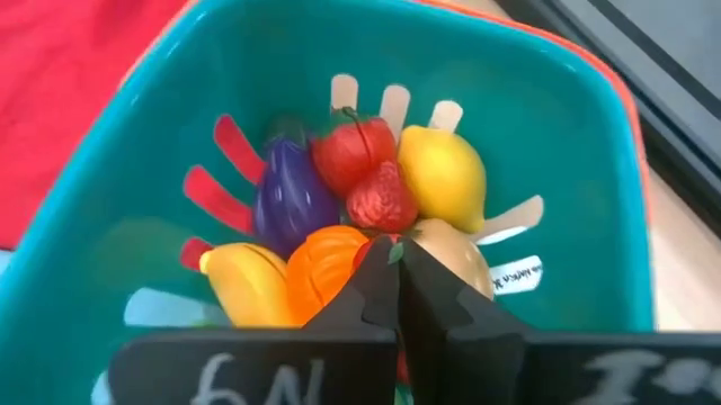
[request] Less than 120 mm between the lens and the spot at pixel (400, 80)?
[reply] no
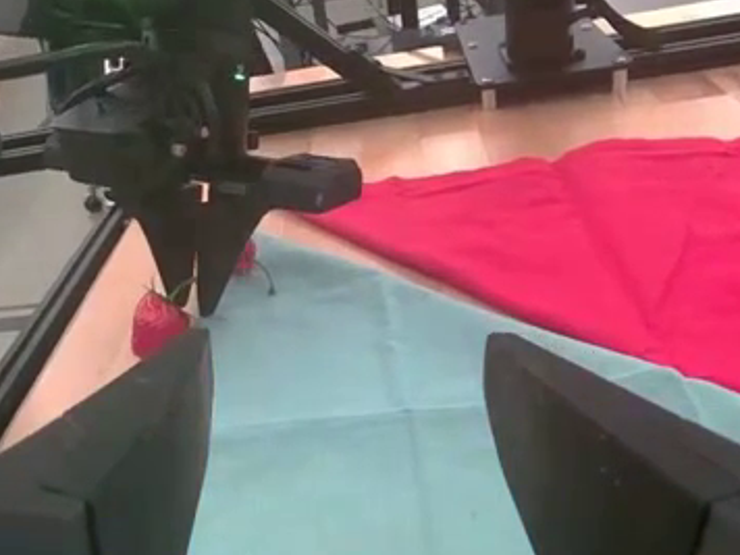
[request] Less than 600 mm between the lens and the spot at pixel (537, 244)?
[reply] yes
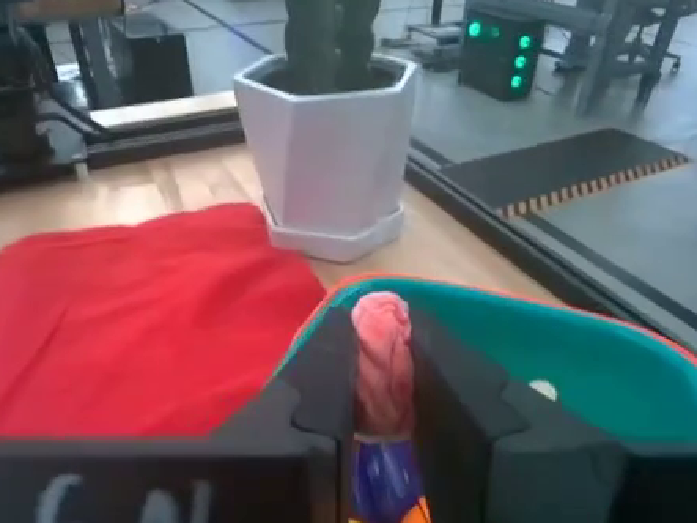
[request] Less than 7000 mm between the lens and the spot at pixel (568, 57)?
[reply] yes
